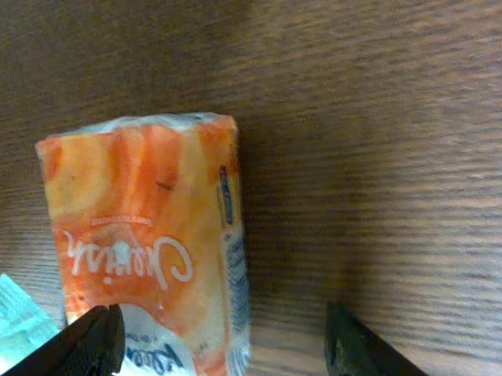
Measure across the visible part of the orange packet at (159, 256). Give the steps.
True size ≈ 5.3 cm
Endpoints: (60, 264), (243, 251)
Size in pixels = √((243 - 60)² + (264 - 251)²) = 183 px
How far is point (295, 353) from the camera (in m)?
0.11
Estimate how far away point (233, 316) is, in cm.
9.5
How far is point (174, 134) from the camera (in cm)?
8.2
